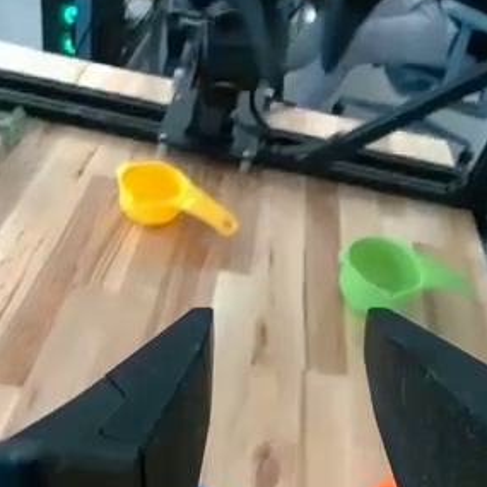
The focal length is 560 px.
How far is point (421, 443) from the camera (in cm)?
8.1
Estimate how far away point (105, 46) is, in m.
2.078
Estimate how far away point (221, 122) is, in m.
0.697
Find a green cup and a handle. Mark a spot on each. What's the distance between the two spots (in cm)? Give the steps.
Green cup: pixel (388, 270), depth ≈ 57.2 cm
Handle: pixel (202, 207), depth ≈ 57.8 cm
Offset across the image ≈ 20.4 cm
Depth offset = 57.8 - 57.2 = 0.6 cm
Total distance = sqrt(offset across the image^2 + depth offset^2) = sqrt(20.4^2 + 0.6^2) = 20.4 cm
